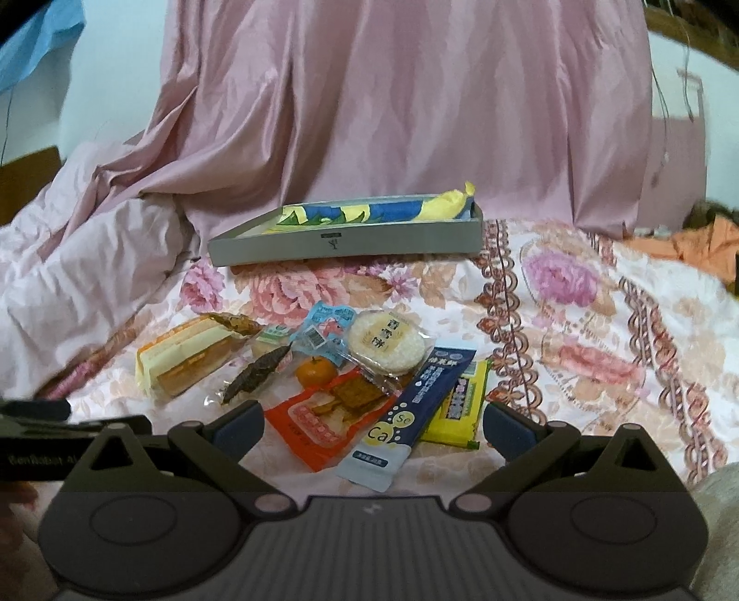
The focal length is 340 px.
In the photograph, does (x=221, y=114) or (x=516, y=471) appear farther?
(x=221, y=114)

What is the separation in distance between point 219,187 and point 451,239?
434 millimetres

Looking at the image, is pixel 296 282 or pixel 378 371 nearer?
pixel 378 371

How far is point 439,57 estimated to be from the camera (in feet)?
1.57

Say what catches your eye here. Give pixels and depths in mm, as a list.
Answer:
- floral bedspread [576, 324]: 324 mm

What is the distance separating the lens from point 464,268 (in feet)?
1.22

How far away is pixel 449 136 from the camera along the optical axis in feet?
1.87

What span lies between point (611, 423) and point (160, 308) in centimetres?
61.8

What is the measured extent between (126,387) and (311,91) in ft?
1.86

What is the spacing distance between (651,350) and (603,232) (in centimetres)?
35.7

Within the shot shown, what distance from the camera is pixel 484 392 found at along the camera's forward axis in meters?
0.28

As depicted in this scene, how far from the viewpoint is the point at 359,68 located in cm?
57.1

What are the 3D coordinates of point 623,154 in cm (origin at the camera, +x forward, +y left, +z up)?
(48.8, -49.7, 33.3)

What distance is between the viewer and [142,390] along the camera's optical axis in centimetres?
31.7

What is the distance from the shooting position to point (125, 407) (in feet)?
0.98

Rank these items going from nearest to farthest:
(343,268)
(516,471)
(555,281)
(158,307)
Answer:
(516,471) → (555,281) → (343,268) → (158,307)

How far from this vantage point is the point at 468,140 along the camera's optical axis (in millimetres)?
574

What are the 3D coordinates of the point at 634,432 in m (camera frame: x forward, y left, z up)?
(0.069, -0.070, -0.030)
